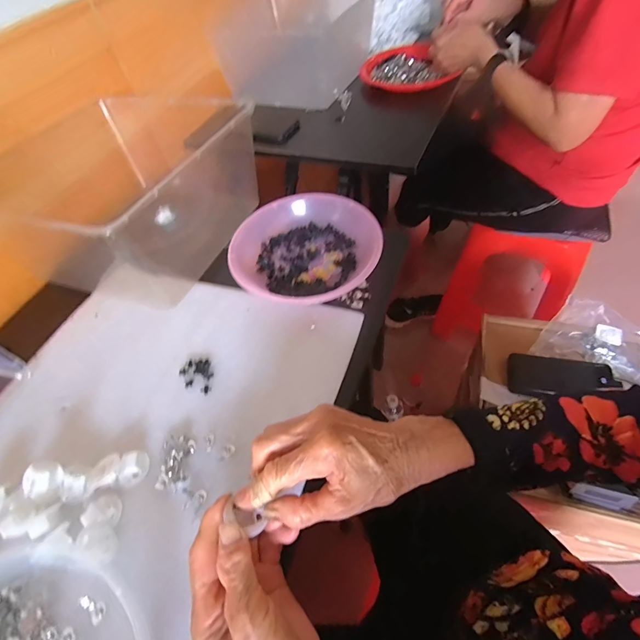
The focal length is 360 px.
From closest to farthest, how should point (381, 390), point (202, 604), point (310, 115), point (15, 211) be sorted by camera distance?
1. point (202, 604)
2. point (15, 211)
3. point (310, 115)
4. point (381, 390)

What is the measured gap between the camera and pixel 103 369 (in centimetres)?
41.6

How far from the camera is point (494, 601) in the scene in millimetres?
343

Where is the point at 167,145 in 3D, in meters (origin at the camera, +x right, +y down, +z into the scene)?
(-0.305, -0.350, 0.716)

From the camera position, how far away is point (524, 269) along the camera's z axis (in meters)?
1.301

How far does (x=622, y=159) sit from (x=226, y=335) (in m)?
0.763

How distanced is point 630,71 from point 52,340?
2.959ft

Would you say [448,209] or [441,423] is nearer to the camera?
[441,423]

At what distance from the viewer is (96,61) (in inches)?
22.02

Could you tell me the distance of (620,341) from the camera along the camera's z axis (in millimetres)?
621

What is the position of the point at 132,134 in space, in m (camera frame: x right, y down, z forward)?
(-0.332, -0.329, 0.632)

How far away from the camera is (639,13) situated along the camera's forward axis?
0.489 meters

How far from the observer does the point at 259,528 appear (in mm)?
259

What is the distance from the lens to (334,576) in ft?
2.010

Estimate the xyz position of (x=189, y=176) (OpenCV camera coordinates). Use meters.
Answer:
(-0.204, -0.226, 0.560)

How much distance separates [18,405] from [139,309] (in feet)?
0.531

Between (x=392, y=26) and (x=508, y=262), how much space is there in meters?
0.812

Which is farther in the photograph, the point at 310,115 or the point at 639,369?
the point at 310,115

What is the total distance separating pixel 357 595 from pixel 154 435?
0.483 metres

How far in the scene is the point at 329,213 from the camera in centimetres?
49.8

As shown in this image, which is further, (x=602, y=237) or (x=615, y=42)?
(x=602, y=237)

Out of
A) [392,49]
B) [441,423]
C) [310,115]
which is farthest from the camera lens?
[392,49]

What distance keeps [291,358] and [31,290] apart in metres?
0.435
